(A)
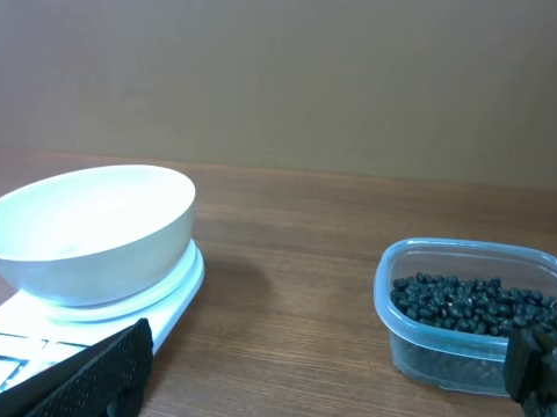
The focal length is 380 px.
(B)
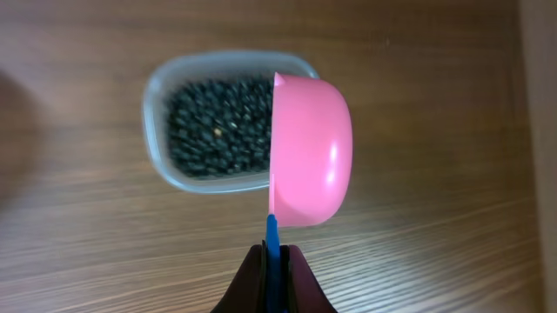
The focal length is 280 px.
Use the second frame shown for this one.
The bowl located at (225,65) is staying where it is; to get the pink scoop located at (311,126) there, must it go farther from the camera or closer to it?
farther
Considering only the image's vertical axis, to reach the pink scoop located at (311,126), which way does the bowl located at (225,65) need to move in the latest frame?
down
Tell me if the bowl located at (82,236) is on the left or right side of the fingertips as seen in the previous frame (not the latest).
left
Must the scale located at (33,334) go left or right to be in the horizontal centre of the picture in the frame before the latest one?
right
